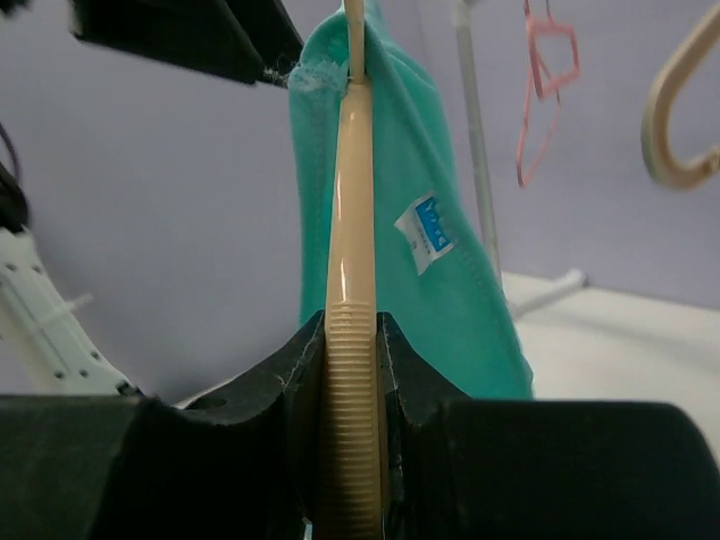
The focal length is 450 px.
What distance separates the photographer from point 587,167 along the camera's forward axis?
727 mm

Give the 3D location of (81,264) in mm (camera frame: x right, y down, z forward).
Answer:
(-425, -9, 683)

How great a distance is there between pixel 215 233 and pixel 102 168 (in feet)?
0.632

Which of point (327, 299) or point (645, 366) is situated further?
point (645, 366)

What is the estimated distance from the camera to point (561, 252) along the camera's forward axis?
0.828 m

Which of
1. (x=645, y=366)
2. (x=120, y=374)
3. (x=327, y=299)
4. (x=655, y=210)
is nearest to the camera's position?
(x=327, y=299)

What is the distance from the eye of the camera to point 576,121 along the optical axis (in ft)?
2.348

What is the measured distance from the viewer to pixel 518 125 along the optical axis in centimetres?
81.7

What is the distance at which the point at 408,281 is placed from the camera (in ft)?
0.560

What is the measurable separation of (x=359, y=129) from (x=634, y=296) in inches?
29.18

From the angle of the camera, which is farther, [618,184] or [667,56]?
[618,184]

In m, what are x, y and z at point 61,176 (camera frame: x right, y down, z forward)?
(-0.436, -0.136, 0.655)

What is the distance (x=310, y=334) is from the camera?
0.119m

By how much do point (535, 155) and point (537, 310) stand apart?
284 mm

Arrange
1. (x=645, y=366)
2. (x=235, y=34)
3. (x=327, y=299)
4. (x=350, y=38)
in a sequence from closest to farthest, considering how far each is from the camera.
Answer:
(x=327, y=299), (x=350, y=38), (x=235, y=34), (x=645, y=366)

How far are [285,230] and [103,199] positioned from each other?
0.297 meters

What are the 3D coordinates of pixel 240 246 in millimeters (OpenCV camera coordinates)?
(-213, -43, 798)

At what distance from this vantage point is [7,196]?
17.35 inches

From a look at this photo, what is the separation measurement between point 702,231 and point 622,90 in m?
0.233

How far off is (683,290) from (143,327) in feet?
2.805

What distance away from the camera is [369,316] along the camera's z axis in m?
0.122

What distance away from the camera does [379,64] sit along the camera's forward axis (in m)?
0.165
